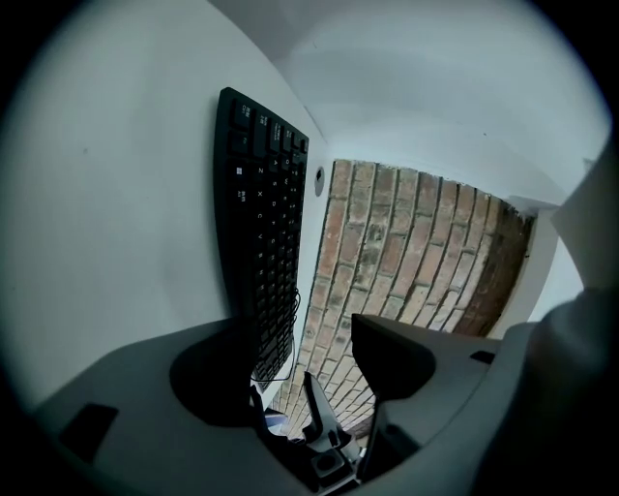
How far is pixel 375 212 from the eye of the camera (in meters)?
0.42

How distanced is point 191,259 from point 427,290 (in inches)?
23.15

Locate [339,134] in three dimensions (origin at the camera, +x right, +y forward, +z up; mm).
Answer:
(68, 291, 266)

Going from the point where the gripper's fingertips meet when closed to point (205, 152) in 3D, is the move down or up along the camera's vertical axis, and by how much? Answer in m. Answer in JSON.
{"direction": "up", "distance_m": 0.127}

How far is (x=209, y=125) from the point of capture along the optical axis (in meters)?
0.08

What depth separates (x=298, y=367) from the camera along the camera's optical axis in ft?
2.25

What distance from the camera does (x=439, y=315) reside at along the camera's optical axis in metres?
0.40

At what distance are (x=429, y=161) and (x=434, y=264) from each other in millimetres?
308

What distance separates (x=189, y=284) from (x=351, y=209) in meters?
0.43

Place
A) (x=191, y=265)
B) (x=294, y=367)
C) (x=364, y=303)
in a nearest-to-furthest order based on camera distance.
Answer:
(x=191, y=265) < (x=364, y=303) < (x=294, y=367)

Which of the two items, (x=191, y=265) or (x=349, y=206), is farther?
(x=349, y=206)

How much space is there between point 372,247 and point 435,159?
0.31m

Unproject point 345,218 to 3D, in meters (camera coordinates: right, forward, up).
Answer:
(0.109, 0.449, 0.092)

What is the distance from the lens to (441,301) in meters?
0.40

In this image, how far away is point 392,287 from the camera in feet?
1.46

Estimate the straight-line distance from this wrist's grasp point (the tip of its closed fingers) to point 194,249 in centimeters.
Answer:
11.6

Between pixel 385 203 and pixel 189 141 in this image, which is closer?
pixel 189 141

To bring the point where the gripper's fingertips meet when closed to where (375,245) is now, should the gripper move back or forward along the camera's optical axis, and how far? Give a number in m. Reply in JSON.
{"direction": "forward", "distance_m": 0.326}

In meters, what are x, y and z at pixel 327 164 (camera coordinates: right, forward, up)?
(0.046, 0.376, 0.233)

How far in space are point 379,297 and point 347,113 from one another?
52.0 cm

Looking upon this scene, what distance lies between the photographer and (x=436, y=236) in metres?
0.37

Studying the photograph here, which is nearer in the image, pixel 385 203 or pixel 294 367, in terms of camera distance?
pixel 385 203

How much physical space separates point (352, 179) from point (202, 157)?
0.42 meters

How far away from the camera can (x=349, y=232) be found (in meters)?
0.45

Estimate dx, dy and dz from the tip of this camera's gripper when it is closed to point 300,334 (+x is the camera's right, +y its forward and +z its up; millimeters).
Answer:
(-55, 485, -332)

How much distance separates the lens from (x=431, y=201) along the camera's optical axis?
35.2 cm

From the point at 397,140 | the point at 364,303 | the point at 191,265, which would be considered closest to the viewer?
the point at 191,265
